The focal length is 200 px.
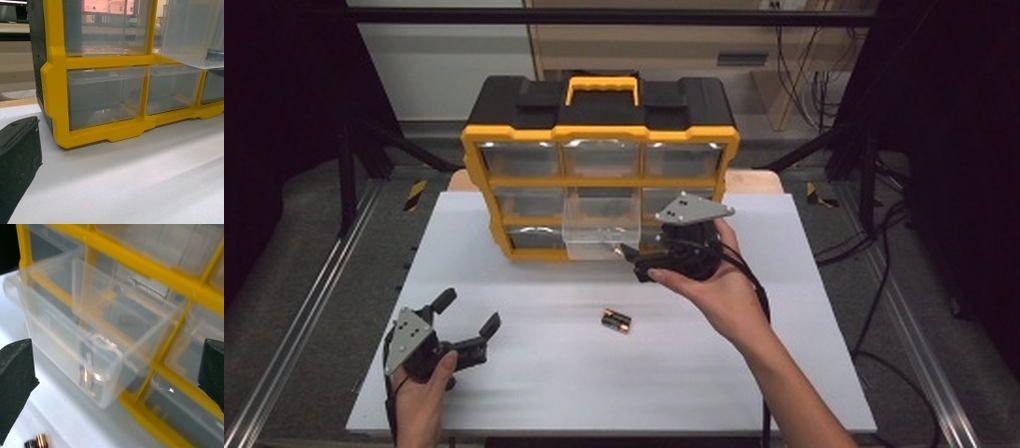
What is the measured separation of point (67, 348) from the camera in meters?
0.133

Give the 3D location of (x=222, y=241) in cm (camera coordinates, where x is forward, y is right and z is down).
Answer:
(13.7, 7.2, -6.2)

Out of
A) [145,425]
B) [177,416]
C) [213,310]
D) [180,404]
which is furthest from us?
[145,425]

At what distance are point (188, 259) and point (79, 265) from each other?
101mm

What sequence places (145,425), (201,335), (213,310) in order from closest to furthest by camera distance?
1. (213,310)
2. (201,335)
3. (145,425)

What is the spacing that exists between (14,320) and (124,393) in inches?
10.29

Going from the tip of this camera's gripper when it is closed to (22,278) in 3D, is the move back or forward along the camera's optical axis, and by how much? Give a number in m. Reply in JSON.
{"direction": "forward", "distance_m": 0.055}

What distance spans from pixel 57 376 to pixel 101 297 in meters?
0.176

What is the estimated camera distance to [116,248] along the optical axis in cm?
18.9

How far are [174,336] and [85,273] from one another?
10.7cm

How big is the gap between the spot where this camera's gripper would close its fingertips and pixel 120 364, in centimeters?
1.4

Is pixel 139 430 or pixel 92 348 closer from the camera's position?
pixel 92 348

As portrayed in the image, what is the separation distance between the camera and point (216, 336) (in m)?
0.170

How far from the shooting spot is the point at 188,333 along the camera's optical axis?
186 mm

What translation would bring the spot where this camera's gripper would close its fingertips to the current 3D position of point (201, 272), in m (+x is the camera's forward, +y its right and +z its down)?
(0.044, 0.065, -0.057)

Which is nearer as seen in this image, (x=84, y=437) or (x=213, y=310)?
(x=213, y=310)

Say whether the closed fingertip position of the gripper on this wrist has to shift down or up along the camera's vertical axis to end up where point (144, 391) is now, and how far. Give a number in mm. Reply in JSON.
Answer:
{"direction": "down", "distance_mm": 64}

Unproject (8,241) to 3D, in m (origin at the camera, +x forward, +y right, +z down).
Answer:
(1.238, -0.656, -0.603)

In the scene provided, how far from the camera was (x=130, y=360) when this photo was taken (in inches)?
5.43

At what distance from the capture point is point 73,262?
0.204 m

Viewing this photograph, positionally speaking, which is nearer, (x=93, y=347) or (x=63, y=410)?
(x=93, y=347)

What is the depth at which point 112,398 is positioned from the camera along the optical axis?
0.573 feet

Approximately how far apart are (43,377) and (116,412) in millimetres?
126

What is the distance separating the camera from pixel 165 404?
0.823 feet

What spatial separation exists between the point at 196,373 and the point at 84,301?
0.137 metres

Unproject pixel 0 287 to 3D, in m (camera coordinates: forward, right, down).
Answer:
(0.457, -0.262, -0.113)

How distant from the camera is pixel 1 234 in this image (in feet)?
3.880
